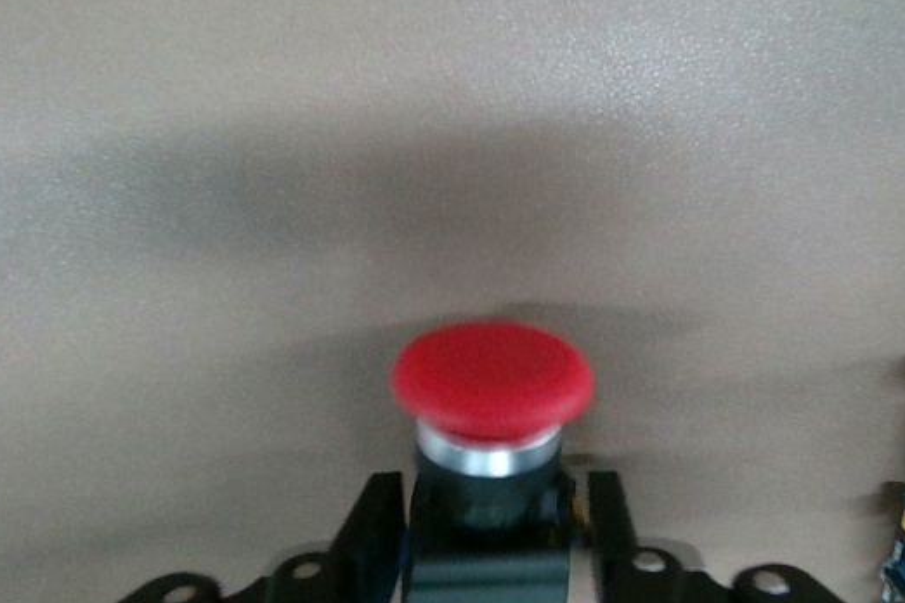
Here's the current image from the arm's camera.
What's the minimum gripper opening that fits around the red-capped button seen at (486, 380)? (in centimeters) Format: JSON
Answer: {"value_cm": 3.8}
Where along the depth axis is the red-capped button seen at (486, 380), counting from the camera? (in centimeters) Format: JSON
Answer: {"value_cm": 12.3}
